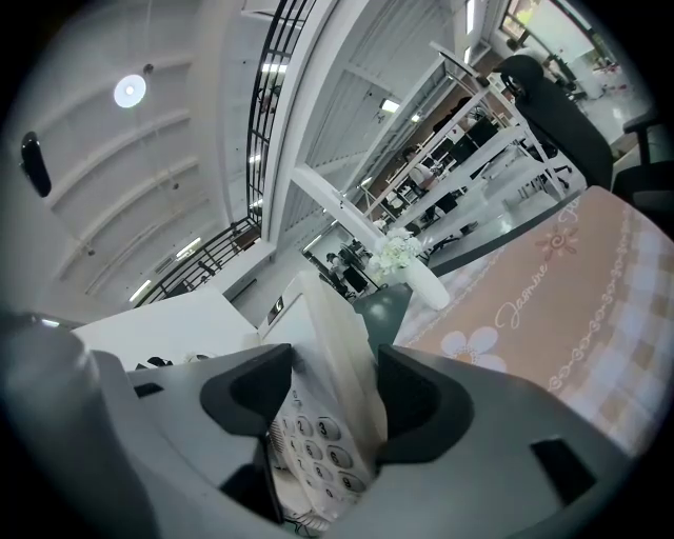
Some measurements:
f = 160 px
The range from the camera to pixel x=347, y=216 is 2.1 m.
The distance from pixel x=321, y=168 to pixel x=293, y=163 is 1.1 m.
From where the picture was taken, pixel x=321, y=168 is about 2.9 m away.
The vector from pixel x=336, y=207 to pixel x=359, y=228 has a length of 0.4 m.
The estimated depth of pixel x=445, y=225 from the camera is 1.8 m.
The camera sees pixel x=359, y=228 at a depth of 2.1 m.
